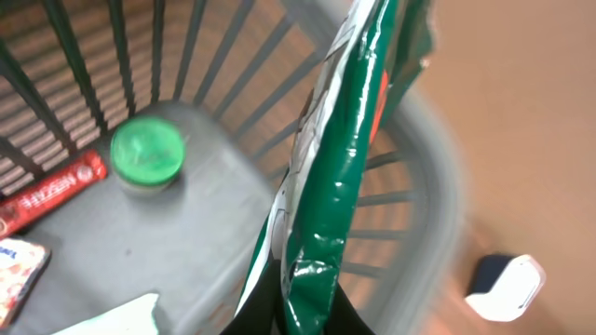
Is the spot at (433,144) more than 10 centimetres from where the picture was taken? Yes
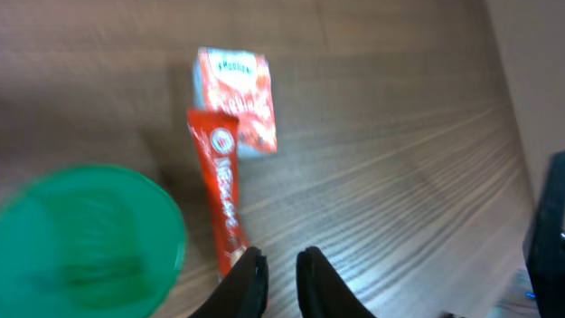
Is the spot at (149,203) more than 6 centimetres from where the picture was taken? Yes
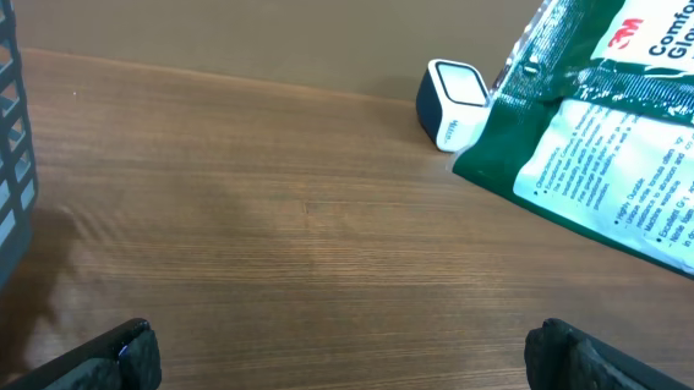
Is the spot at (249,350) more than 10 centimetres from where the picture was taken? Yes
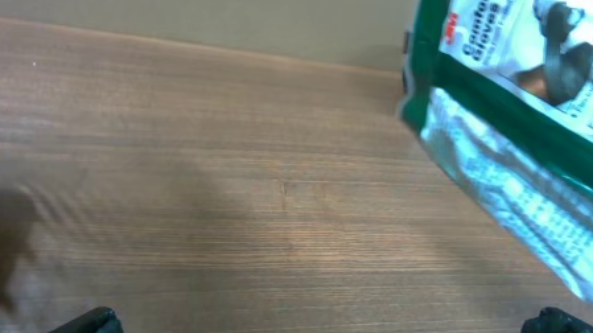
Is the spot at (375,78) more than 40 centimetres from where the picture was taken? Yes
